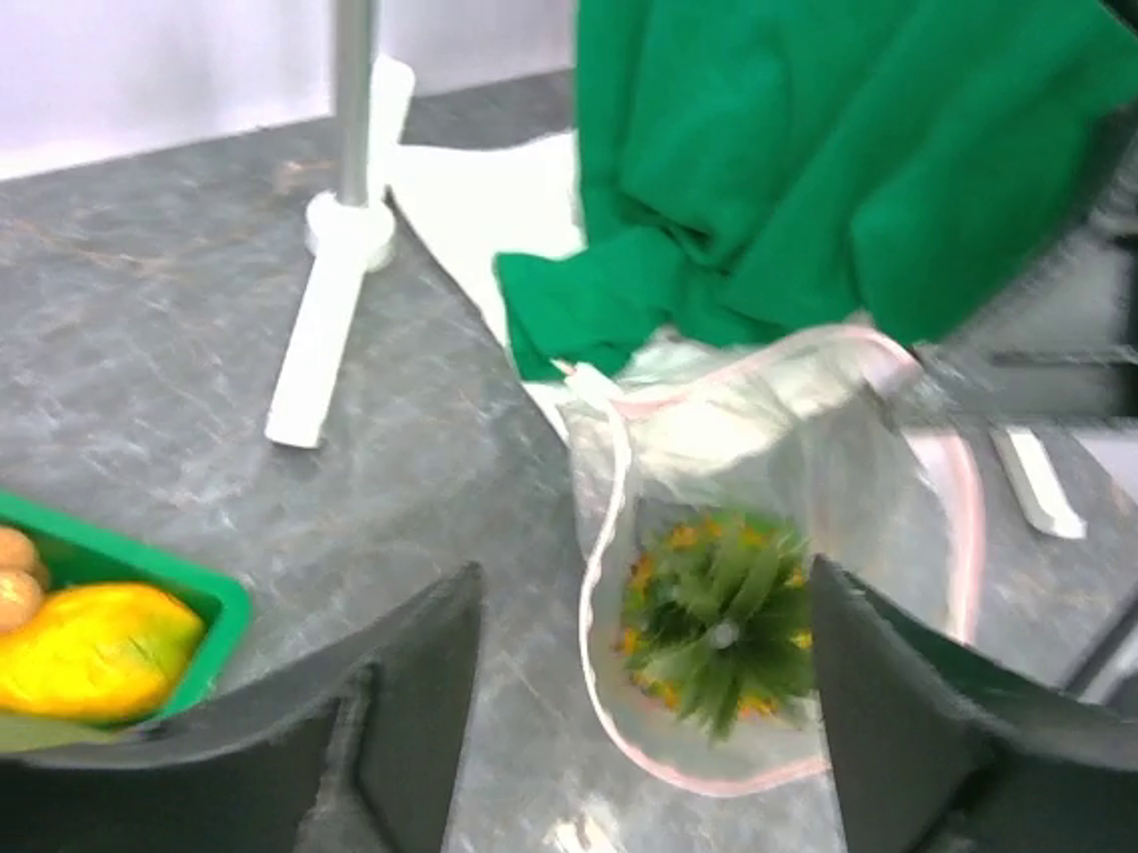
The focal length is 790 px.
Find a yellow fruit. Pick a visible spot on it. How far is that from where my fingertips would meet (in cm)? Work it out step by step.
Where the fingertips would meet: pixel (644, 582), depth ≈ 14.9 cm
Yellow fruit: pixel (105, 651), depth ≈ 35.0 cm
Forward = object depth − fingertip depth = 35.0 − 14.9 = 20.1 cm
Right of the fingertips ≈ -24.5 cm
Down from the fingertips ≈ 5.7 cm
Straight-line distance = √(forward² + right² + down²) = √(20.1² + (-24.5)² + 5.7²) = 32.2 cm
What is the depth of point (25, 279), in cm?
48.6
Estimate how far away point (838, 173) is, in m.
0.420
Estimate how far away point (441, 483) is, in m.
0.512
